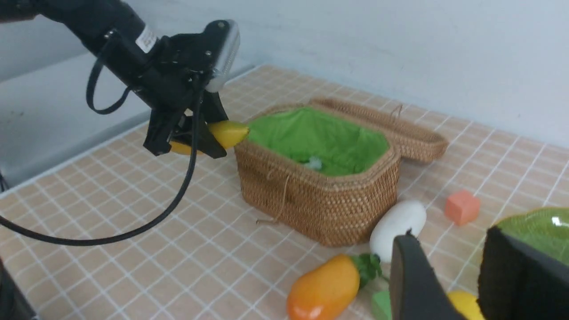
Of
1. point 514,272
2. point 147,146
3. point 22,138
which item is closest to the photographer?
point 514,272

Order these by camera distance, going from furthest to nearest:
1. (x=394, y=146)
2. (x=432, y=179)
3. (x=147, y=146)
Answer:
(x=432, y=179), (x=394, y=146), (x=147, y=146)

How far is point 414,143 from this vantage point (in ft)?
2.253

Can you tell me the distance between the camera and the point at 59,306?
58.5cm

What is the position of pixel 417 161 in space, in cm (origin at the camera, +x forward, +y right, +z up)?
(78.4, 24.1, 1.2)

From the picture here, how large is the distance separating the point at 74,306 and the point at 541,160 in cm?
82.3

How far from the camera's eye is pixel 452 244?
61.2 cm

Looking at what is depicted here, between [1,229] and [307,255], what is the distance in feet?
1.866

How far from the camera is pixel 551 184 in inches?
27.49

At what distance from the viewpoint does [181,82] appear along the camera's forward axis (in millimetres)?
432

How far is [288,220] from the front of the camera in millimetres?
658

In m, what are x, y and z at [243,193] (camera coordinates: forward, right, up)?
(0.713, -0.088, -0.046)

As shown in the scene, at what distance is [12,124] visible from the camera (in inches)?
44.53

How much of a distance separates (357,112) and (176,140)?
438 mm

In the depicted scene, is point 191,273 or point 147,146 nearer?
point 147,146

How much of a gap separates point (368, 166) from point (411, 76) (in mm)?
353

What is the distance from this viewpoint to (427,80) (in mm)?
898

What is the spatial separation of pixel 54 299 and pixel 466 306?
22.29 inches

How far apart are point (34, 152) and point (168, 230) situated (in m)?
0.538

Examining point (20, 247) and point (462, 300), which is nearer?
point (462, 300)

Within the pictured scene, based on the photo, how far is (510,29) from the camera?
28.56 inches

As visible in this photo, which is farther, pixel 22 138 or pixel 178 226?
pixel 22 138

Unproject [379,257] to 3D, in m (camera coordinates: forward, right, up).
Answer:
(0.569, 0.121, -0.127)
